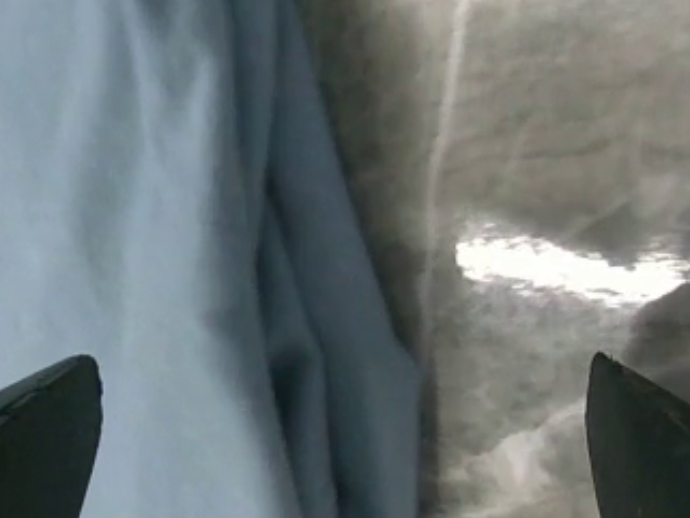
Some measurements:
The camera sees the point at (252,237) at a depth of 17.0 cm.
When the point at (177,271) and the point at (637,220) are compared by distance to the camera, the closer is the point at (637,220).
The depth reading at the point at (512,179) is 15.4 cm.
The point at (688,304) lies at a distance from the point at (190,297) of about 9.5 cm.
